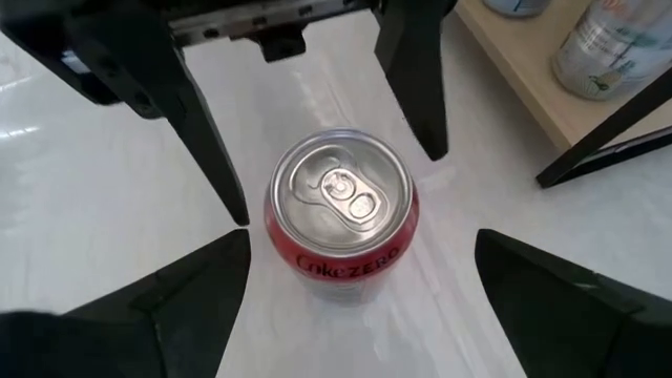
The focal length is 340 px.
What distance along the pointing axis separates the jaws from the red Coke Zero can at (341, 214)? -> Around 1.6 centimeters to go.
